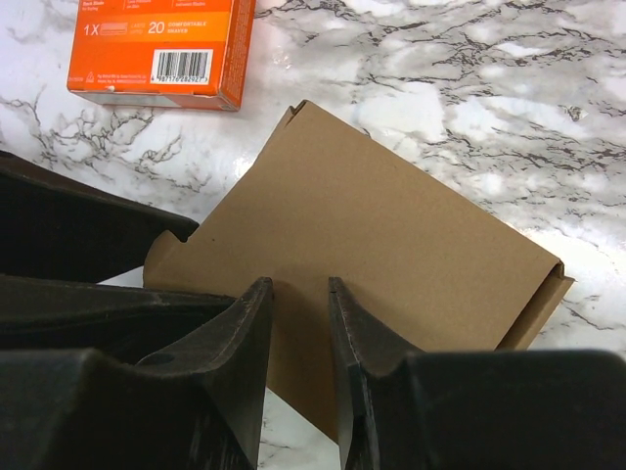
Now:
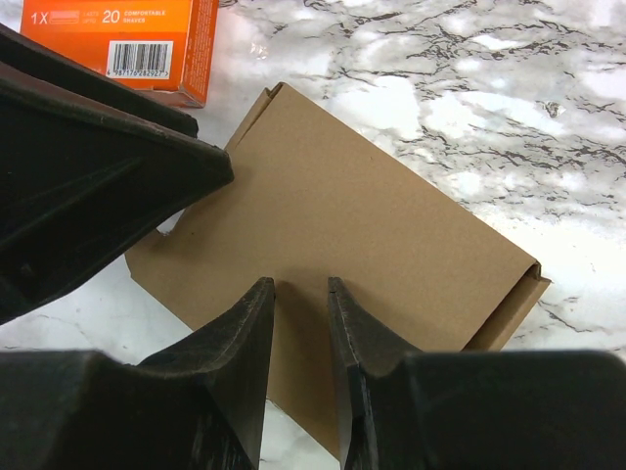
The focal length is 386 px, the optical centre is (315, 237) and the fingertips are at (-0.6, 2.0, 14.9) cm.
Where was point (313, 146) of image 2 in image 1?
[337, 156]
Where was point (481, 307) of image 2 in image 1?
[510, 307]
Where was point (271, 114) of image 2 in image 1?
[296, 127]
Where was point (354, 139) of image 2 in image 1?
[378, 150]
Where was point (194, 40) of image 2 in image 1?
[232, 49]
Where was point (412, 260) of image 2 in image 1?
[440, 263]
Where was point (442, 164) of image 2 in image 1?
[466, 166]
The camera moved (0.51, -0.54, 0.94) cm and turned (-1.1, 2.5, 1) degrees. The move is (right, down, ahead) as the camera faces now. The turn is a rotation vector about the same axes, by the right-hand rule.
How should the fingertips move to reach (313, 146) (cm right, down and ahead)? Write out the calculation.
Same point in image 1: (337, 156)
Lens distortion: small
Corrected for the turn = (337, 156) rotated by (1.1, -2.5, -1) degrees = (319, 148)
Parallax in x = 319 - 313 = 6 px, too small to triangulate
Depth ≈ 15.7 cm
Right of the camera = (x - centre x) * depth / focal length = (313 - 315) * 15.7 / 386 = -0.1 cm
Down from the camera = (y - centre y) * depth / focal length = (146 - 237) * 15.7 / 386 = -3.7 cm
From the fingertips = (right, down, depth) - fingertips = (-0.1, -3.7, 15.7) - (-0.6, 2.0, 14.9) = (0.5, -5.7, 0.8) cm
Between the fingers? no
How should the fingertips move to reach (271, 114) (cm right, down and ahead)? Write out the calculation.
Same point in image 1: (296, 127)
Lens distortion: small
Corrected for the turn = (296, 127) rotated by (1.1, -2.5, -1) degrees = (277, 119)
Parallax in x = 277 - 271 = 6 px, too small to triangulate
Depth ≈ 16.1 cm
Right of the camera = (x - centre x) * depth / focal length = (271 - 315) * 16.1 / 386 = -1.8 cm
Down from the camera = (y - centre y) * depth / focal length = (114 - 237) * 16.1 / 386 = -5.1 cm
From the fingertips = (right, down, depth) - fingertips = (-1.8, -5.1, 16.1) - (-0.6, 2.0, 14.9) = (-1.2, -7.1, 1.2) cm
Between the fingers? no
